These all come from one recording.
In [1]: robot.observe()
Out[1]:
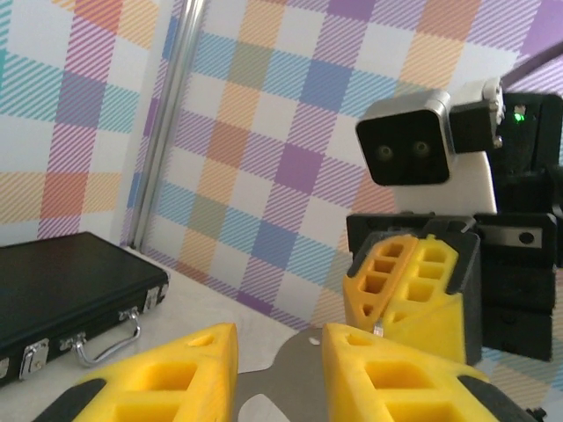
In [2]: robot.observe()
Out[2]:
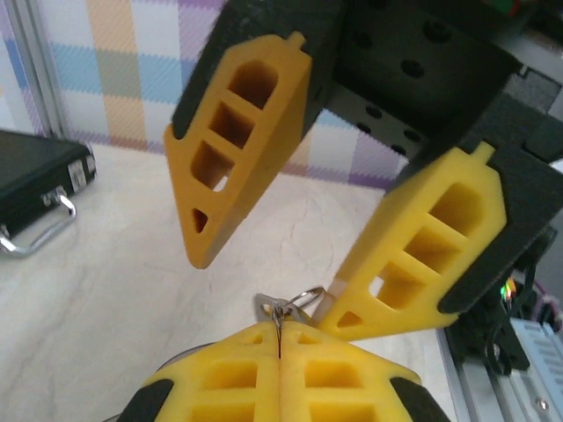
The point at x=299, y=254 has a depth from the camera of 17.6 inches.
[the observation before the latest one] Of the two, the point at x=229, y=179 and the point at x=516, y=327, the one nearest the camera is the point at x=516, y=327.
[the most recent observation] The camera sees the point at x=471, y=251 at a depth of 3.1 inches.
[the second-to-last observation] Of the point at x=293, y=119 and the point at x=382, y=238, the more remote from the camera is the point at x=293, y=119.
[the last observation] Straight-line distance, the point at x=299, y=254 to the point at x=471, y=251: 14.6 inches.
